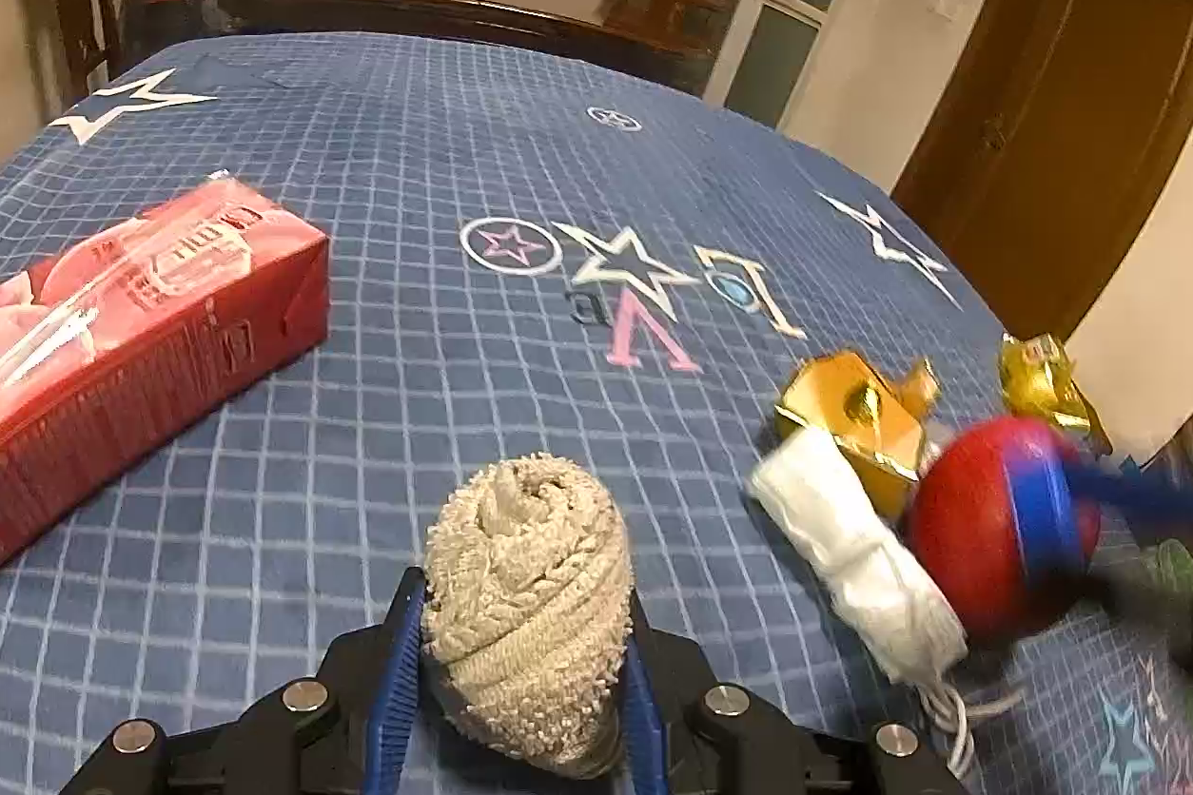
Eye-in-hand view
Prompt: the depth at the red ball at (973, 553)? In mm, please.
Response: It's 129 millimetres away.

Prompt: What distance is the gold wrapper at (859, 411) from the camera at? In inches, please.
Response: Maybe 6.2 inches.

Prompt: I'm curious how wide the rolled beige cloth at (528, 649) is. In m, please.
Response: About 0.037 metres across.

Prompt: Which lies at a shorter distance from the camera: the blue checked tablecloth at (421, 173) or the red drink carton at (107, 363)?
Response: The red drink carton, it seems.

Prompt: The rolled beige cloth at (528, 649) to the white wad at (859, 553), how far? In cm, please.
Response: They're about 10.0 centimetres apart.

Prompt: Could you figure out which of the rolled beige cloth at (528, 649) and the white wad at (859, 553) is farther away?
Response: The white wad is the more distant one.

